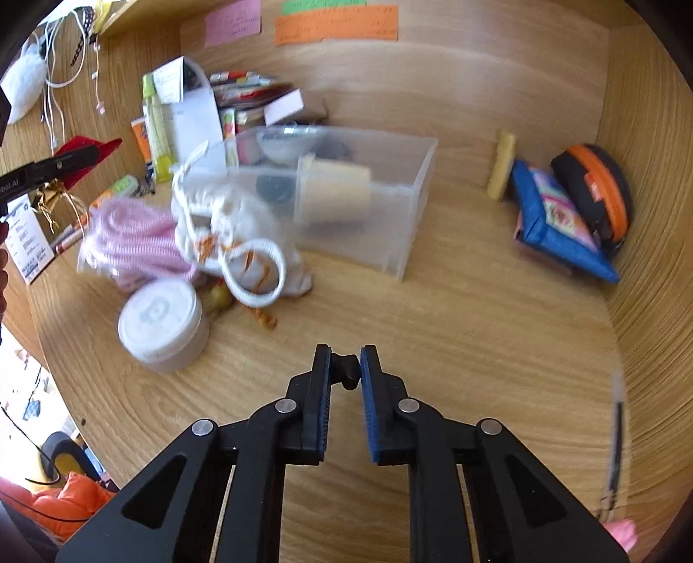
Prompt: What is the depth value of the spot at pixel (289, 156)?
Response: 35.1 centimetres

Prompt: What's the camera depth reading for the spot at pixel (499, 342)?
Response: 16.9 centimetres

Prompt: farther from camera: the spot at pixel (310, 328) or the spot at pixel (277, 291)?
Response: the spot at pixel (310, 328)

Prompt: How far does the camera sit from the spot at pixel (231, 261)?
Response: 12.7 centimetres

